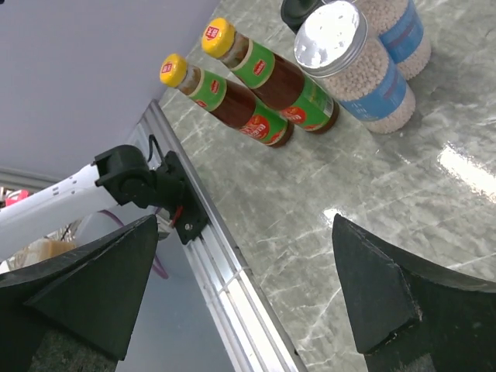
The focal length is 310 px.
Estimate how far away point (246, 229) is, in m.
0.445
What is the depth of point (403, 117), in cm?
31.1
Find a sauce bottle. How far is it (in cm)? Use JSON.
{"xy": [273, 77], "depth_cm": 30.0}
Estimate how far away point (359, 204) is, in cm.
34.0
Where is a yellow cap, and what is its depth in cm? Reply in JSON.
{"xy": [218, 39], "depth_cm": 25.8}
